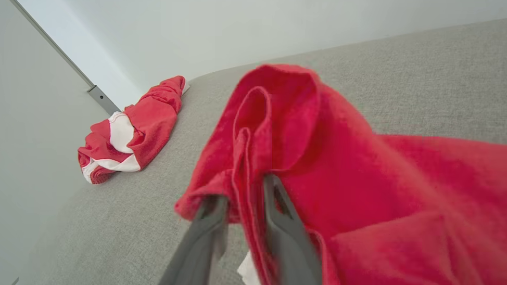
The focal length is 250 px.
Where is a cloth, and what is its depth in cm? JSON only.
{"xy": [131, 149], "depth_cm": 31.5}
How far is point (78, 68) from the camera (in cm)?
110.3
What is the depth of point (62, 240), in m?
0.34
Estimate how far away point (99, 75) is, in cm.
107.5
